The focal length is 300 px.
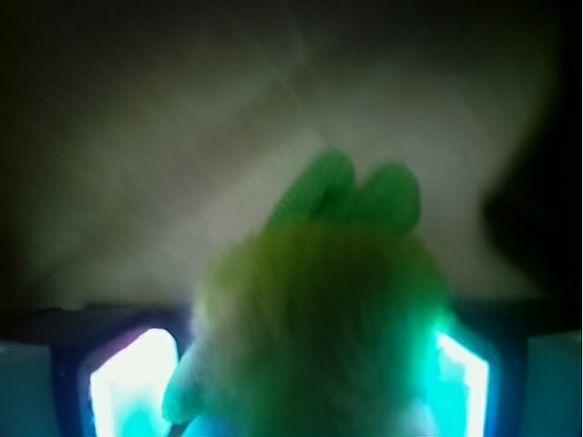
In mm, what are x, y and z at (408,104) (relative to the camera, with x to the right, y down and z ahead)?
(33, -30, 75)

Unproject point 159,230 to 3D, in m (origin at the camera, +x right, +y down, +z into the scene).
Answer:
(-0.033, 0.002, 0.083)

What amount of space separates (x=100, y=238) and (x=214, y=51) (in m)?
0.063

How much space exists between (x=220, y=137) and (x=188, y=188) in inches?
0.66

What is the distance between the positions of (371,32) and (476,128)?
3.7cm

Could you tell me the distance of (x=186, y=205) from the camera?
8.2cm

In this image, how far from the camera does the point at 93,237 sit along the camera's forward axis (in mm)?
86

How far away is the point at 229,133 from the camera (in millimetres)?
82

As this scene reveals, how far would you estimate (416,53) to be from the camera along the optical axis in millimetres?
75

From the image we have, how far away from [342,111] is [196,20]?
2.03 inches

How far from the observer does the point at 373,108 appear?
0.250 ft

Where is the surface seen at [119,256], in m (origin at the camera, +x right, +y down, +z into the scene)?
(-0.045, 0.010, 0.085)

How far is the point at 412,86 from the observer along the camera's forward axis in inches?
2.94

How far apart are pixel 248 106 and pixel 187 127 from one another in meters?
0.018

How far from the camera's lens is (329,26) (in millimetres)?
79

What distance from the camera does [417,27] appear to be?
0.075 m

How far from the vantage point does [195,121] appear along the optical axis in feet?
0.273
